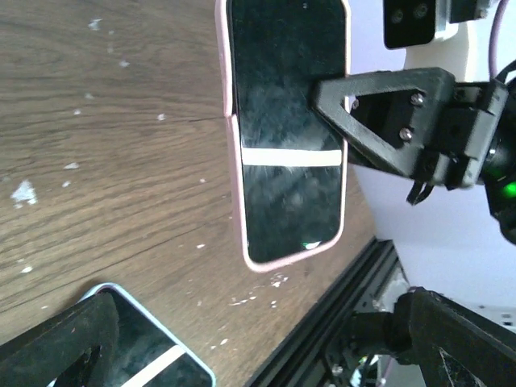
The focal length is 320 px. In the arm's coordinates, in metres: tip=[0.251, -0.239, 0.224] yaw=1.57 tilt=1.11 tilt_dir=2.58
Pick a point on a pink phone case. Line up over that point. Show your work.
Pink phone case: pixel (234, 128)
Spot straight below the gripper: (50, 330)
Gap right in the image ≈ 0.009 m
Gap up in the image ≈ 0.087 m
Image right, in the arm's axes = (cos(yaw), sin(yaw)) = (cos(1.57), sin(1.57)) = (0.001, 1.000)
Image up, in the arm's axes = (-sin(yaw), cos(yaw)) = (-1.000, 0.001)
Move = gap right · image right + gap up · image up = 0.009 · (0.001, 1.000) + 0.087 · (-1.000, 0.001) = (-0.087, 0.009) m
New position = tip + move = (0.251, -0.239) + (-0.087, 0.009) = (0.164, -0.230) m
Distance to move = √((-0.087)² + 0.009²) = 0.087 m
Lined up before the move (within 0.02 m)? 0.087 ≥ 0.02, so no
